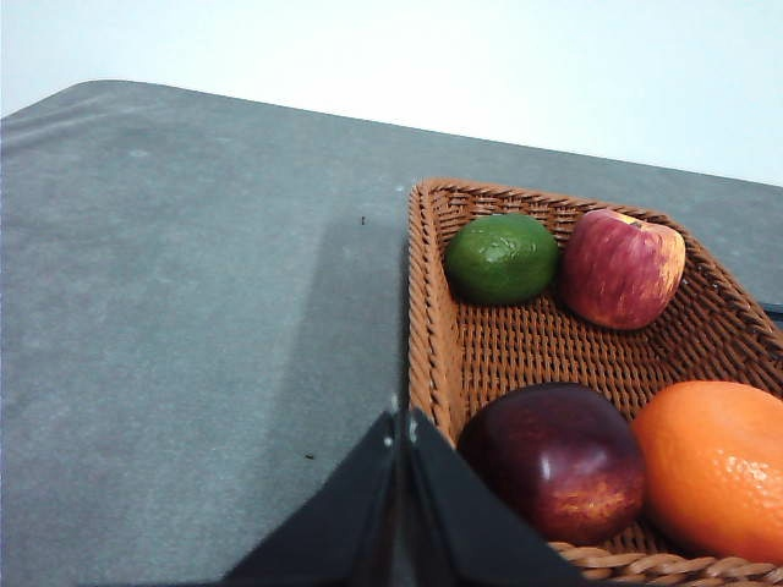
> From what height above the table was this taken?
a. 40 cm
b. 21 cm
b. 21 cm
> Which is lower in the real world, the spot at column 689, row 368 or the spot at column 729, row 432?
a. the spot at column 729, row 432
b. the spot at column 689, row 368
b. the spot at column 689, row 368
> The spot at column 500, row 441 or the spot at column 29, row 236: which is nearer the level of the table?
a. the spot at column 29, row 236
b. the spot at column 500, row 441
a. the spot at column 29, row 236
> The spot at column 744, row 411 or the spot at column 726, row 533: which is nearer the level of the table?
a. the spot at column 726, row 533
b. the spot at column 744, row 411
a. the spot at column 726, row 533
